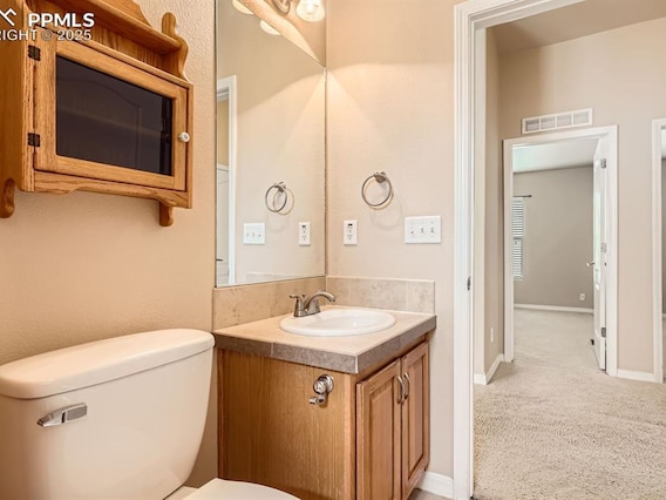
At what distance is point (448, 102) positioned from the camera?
1783 millimetres

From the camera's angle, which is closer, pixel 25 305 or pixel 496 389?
pixel 25 305

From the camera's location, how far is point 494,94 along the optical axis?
3613mm

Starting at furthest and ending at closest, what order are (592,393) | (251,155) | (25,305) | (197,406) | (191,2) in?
(592,393)
(251,155)
(191,2)
(197,406)
(25,305)

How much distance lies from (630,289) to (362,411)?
315cm

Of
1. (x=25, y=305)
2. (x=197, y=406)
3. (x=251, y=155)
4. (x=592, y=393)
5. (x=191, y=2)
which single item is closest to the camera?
(x=25, y=305)

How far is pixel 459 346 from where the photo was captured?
1753 millimetres

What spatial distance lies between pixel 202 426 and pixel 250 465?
13.7 inches

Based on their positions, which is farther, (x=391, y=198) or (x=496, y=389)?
(x=496, y=389)

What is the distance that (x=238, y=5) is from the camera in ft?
5.31

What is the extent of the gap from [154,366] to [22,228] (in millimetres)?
441

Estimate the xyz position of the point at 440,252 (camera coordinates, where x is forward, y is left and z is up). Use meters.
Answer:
(1.80, -0.47, -0.01)

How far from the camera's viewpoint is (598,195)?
3796 mm

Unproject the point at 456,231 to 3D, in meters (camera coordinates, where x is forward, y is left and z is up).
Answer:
(1.75, -0.52, 0.08)

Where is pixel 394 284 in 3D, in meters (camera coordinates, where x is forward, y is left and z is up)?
(1.91, -0.28, -0.16)

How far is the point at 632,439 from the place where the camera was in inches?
93.2

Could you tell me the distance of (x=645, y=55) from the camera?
131 inches

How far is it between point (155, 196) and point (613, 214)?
3.59m

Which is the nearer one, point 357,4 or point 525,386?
point 357,4

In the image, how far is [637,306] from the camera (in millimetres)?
3327

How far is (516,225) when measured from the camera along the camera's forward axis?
281 inches

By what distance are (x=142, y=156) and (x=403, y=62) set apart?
1.31 metres

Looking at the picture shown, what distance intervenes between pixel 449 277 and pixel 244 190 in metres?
0.95
